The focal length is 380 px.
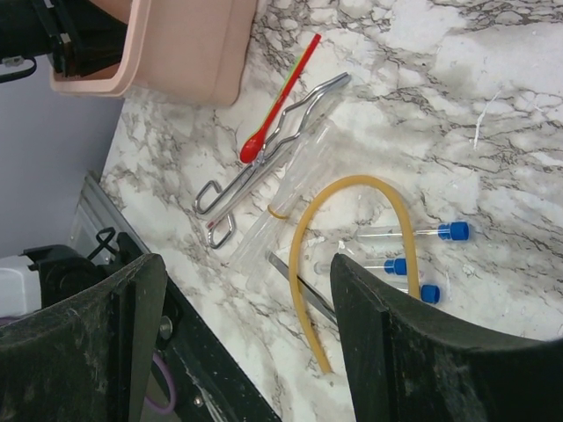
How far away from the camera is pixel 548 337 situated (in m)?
0.232

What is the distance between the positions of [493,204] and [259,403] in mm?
282

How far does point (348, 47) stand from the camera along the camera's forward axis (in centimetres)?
34.1

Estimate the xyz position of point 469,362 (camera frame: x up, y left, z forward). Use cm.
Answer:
(-2.0, -2.4, 5.1)

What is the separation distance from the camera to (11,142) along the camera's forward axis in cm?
59.4

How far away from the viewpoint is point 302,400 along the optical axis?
1.128ft

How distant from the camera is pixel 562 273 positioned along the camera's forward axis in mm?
231

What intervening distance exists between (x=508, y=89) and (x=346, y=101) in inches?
4.89

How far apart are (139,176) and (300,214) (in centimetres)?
31.9

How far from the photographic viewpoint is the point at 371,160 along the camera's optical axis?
12.50 inches

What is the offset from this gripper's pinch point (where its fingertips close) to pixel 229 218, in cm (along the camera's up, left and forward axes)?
(1.1, 4.4, 27.1)

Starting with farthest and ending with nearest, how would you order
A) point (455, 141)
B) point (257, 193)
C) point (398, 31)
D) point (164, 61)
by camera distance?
point (257, 193), point (164, 61), point (398, 31), point (455, 141)

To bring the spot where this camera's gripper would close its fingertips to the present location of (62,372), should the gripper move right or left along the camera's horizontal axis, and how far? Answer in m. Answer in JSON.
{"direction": "left", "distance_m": 0.028}

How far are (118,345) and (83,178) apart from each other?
0.699 metres

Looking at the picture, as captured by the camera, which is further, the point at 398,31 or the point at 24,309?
the point at 24,309

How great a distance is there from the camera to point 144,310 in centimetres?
11.9

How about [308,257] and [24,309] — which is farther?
[24,309]

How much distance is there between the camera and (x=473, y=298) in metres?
0.260

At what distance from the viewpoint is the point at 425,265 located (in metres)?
0.283

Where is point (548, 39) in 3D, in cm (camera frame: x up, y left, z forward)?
(10.7, -16.5, 24.5)

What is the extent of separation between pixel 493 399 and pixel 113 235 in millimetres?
612

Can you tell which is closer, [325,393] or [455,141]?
[455,141]

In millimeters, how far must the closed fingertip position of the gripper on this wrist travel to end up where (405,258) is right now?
172

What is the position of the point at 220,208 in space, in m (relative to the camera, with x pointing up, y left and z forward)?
(0.002, 0.070, 0.435)

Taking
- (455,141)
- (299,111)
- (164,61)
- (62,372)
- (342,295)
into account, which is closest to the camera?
(62,372)

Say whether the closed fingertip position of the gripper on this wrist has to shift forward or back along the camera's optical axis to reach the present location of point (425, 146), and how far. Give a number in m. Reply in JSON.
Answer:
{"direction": "forward", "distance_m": 0.141}

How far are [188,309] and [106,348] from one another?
392mm
